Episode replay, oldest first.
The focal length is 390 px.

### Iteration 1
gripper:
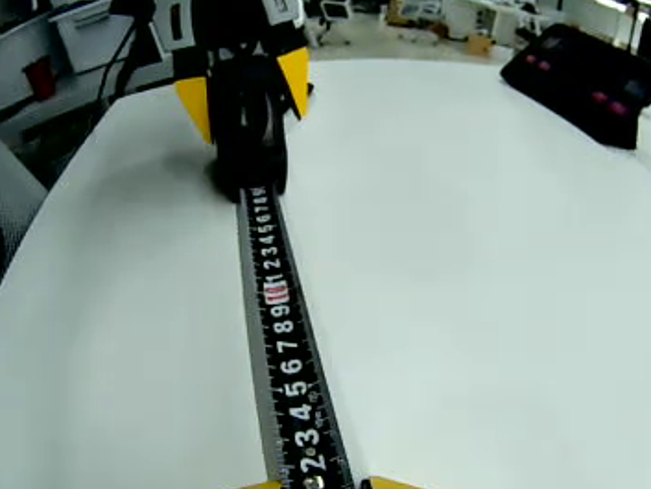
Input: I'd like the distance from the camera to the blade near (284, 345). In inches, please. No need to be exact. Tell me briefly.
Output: It's roughly 6 in from the lens.
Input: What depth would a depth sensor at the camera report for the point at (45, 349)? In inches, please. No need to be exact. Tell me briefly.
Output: That's 6 in.
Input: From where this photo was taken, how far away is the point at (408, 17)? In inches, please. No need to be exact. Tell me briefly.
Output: Maybe 157 in.
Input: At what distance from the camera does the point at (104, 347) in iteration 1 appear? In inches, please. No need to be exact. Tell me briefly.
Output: Estimated at 6 in.
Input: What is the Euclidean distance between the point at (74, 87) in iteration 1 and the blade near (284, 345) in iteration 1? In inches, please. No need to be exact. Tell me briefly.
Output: Estimated: 47 in.

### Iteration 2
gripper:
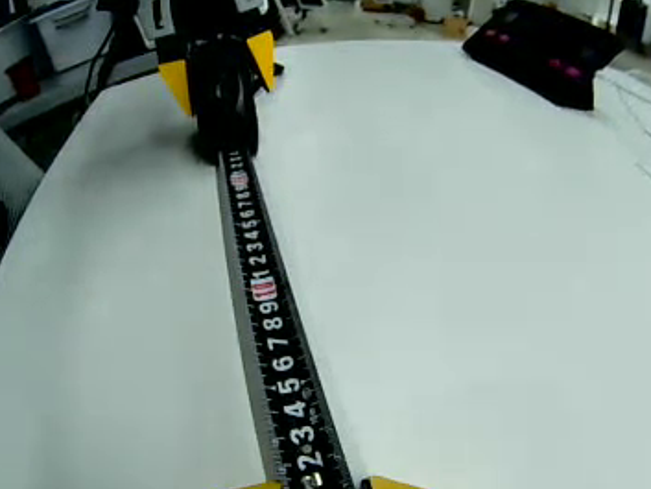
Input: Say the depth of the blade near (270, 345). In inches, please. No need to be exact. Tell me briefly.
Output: About 6 in.
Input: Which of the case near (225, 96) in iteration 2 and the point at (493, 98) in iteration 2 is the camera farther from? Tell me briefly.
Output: It's the point at (493, 98) in iteration 2.
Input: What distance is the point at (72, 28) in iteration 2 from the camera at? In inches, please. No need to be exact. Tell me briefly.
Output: Its depth is about 37 in.
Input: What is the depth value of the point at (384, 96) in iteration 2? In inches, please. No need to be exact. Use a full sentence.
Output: The camera is 14 in from the point at (384, 96) in iteration 2.
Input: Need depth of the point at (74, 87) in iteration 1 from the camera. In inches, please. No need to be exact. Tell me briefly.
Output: Around 37 in.
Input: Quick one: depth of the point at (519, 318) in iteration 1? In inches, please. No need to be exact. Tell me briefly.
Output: It's about 7 in away.
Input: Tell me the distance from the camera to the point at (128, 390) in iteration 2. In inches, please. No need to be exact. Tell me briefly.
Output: 6 in or so.
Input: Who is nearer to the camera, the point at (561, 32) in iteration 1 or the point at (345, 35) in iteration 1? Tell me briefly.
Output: Going with the point at (561, 32) in iteration 1.
